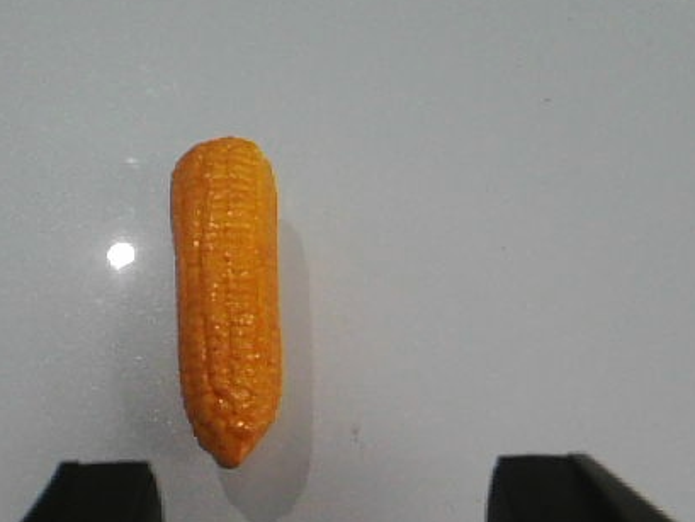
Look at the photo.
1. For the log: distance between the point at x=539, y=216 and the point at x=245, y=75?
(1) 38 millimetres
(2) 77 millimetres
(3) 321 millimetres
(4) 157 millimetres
(4) 157 millimetres
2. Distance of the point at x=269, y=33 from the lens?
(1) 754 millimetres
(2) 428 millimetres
(2) 428 millimetres
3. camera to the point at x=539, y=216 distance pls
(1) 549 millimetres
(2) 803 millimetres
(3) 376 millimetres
(3) 376 millimetres
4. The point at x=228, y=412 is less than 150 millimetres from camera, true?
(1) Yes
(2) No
(2) No
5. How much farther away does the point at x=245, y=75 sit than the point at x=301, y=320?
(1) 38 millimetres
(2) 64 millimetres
(2) 64 millimetres
